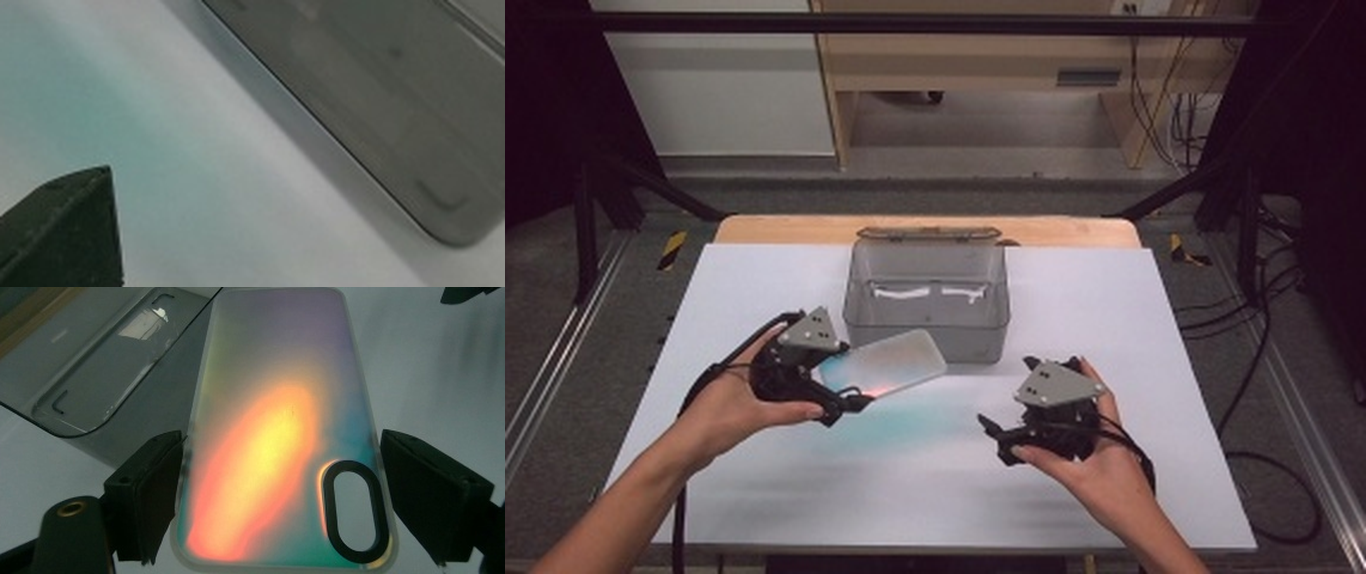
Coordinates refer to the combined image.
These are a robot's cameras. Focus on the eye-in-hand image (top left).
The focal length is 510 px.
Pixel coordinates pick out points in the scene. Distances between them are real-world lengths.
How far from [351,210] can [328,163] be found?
0.027m

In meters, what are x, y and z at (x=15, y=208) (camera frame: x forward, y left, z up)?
(0.079, 0.035, -0.010)

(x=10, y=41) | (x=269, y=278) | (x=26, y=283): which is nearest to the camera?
(x=26, y=283)

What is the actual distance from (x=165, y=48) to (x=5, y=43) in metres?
0.076

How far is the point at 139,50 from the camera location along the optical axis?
0.896ft

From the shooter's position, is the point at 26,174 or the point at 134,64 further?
the point at 134,64

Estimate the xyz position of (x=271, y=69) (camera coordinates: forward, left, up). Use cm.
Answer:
(27.8, -1.1, 4.0)

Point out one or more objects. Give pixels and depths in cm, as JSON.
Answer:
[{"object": "box", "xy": [461, 85], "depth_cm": 30.1}]

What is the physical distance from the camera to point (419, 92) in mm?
290

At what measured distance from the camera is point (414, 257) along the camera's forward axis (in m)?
0.220

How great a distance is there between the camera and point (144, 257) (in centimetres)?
20.2

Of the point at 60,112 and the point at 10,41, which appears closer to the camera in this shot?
the point at 60,112

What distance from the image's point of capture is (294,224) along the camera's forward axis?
221 mm

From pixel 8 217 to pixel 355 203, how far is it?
0.586 ft

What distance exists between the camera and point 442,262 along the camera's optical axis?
0.221 m

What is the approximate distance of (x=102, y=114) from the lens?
0.242 metres

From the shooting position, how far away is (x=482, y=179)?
25.3 centimetres

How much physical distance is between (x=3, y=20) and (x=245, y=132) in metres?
0.136
